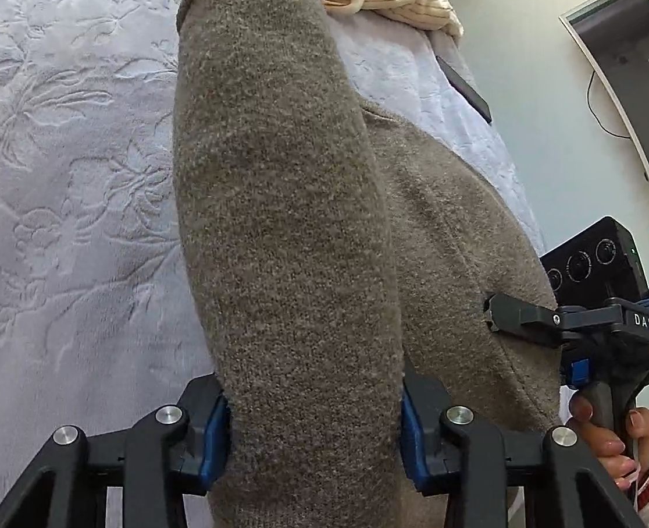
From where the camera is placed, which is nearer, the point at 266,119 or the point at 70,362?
the point at 266,119

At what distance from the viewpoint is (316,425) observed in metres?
0.082

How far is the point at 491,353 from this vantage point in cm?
16.0

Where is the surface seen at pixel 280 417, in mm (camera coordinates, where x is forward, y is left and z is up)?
(82, 10, -37)

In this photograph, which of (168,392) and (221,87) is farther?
(168,392)

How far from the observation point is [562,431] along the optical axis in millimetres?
67

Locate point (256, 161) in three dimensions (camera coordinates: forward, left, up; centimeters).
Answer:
(9.5, 1.8, 2.8)

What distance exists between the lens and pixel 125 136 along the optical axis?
0.210 metres

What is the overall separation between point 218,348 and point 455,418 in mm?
63

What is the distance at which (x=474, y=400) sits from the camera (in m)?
0.155

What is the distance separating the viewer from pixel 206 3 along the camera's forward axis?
10.2 centimetres

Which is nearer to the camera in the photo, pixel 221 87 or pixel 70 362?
pixel 221 87

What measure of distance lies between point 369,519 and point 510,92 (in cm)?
153.3

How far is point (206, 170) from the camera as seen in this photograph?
9.9 cm

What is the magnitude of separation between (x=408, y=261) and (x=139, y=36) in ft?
0.905

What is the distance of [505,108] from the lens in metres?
1.219

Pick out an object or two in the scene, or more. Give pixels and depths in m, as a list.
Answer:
- embossed lilac bedspread (10, 183): 0.152 m
- grey-brown knit sweater (289, 229): 0.092 m
